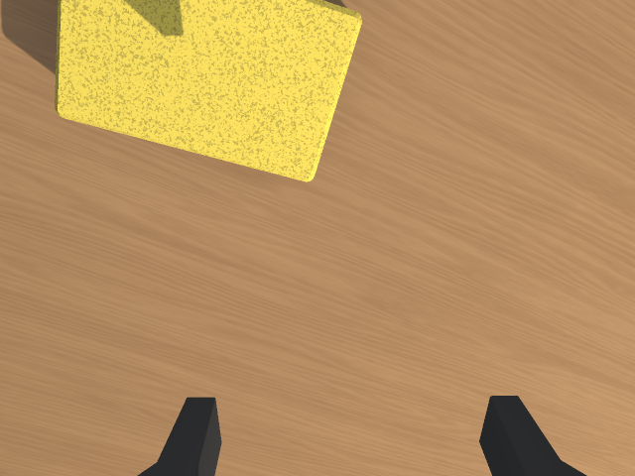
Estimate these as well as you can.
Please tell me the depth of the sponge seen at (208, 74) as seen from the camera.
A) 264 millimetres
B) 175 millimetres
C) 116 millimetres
B
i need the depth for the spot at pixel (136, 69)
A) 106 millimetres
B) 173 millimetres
B
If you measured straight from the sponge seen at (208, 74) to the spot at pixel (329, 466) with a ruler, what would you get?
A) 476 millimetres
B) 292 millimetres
B
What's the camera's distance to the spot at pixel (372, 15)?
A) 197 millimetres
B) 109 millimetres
A
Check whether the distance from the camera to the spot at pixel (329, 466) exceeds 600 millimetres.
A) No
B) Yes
A
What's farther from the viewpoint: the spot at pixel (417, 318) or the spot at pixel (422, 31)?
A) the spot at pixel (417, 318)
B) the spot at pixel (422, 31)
A
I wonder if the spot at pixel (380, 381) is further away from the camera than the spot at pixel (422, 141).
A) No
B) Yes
B
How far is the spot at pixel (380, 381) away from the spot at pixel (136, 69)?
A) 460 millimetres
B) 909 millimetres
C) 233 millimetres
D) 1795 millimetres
C
